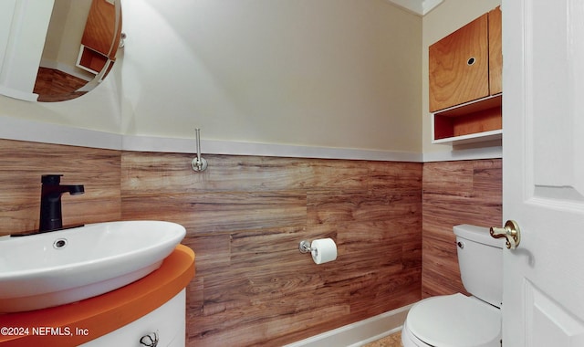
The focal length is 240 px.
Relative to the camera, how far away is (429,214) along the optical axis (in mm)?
1729

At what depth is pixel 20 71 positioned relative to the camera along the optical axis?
749 mm

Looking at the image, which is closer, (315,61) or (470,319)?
(470,319)

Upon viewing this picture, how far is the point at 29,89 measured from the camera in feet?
2.53

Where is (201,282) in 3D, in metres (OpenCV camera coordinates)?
(-0.44, 0.53, 1.15)

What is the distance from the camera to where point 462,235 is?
1305mm

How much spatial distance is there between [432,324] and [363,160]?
927mm

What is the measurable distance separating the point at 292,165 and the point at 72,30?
3.44 feet

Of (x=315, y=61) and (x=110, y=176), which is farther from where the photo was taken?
(x=315, y=61)

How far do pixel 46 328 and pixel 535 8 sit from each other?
1159 millimetres

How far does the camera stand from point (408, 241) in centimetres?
172

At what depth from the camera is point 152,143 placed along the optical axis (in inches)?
42.0

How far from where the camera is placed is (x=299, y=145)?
1370 mm

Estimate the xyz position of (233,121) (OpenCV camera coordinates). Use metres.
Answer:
(-0.30, -0.27, 1.23)

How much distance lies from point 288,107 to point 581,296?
1.23m

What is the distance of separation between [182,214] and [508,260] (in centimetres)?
118

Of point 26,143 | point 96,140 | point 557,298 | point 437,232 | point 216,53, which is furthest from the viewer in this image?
point 437,232

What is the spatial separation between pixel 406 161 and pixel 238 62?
4.28 ft

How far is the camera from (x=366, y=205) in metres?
1.57

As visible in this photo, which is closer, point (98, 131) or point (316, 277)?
point (98, 131)

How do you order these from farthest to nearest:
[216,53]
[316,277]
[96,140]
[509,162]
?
[316,277], [216,53], [96,140], [509,162]

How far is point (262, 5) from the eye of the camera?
1295mm

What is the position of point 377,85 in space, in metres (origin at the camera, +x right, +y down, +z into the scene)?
(0.59, -0.61, 1.63)
